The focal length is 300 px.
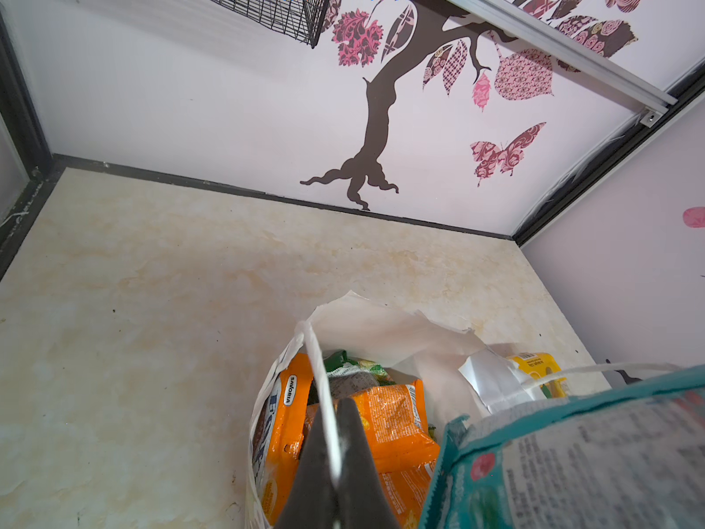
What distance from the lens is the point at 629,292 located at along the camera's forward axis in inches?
29.62

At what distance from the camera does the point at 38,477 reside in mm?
275

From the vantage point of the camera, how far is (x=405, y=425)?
0.28 metres

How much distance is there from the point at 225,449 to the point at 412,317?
27.9 cm

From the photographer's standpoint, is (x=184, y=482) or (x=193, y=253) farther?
(x=193, y=253)

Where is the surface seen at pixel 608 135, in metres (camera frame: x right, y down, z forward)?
(0.640, -0.304, 0.774)

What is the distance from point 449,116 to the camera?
2.068 ft

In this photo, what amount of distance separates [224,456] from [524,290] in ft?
2.51

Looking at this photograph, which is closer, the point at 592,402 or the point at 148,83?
the point at 592,402

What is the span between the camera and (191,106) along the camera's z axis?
18.99 inches

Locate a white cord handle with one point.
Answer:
(317, 366)

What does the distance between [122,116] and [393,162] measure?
1.738 ft

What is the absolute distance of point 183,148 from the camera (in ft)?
1.73

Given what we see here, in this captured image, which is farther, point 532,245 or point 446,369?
point 532,245

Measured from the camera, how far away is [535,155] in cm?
77.4

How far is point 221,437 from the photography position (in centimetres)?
35.5

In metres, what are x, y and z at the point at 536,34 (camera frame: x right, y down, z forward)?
(0.308, -0.364, 0.506)

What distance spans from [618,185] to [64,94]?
3.837 feet
